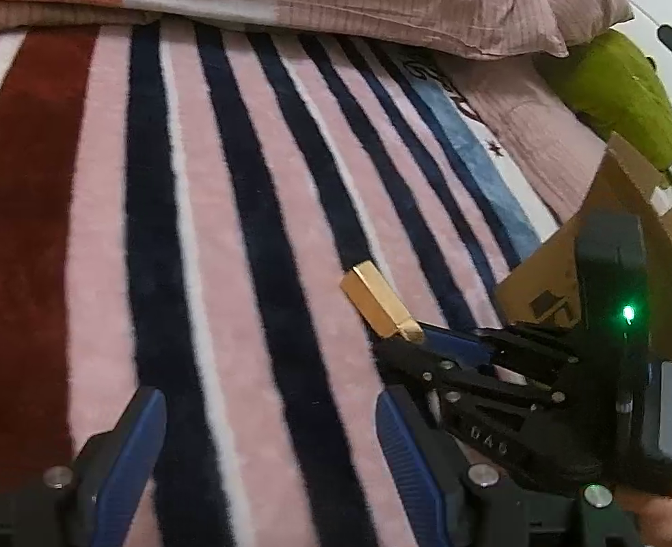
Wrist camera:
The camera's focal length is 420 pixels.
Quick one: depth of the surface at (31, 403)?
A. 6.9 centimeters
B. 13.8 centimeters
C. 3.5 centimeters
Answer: B. 13.8 centimeters
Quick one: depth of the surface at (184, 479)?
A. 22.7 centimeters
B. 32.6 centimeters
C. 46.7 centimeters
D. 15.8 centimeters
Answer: D. 15.8 centimeters
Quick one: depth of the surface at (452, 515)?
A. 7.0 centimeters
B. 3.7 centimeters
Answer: A. 7.0 centimeters
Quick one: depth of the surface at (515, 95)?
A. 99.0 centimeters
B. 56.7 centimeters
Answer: B. 56.7 centimeters
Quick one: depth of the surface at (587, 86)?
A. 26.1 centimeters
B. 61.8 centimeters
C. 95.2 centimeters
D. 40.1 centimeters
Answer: B. 61.8 centimeters
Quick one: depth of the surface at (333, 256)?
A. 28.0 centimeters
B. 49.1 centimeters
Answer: A. 28.0 centimeters
